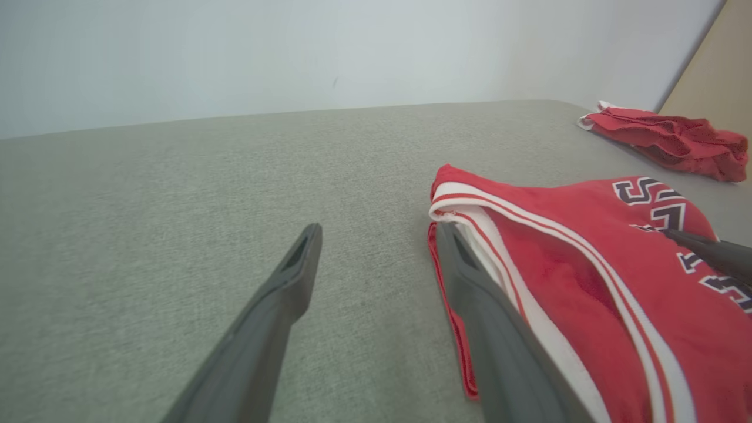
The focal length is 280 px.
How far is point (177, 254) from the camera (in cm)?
16.7
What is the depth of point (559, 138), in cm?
35.9
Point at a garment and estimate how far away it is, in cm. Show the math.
Pixel: (680, 141)
Endpoints: (658, 163), (669, 116)
Size in pixels = √((669 − 658)² + (163 − 116)²) = 48 px
Real size ≈ 5.6 cm
Depth = focal length × real size / size in pixels = 280 × 5.6 / 48 = 32.7 cm
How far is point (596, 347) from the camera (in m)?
0.139
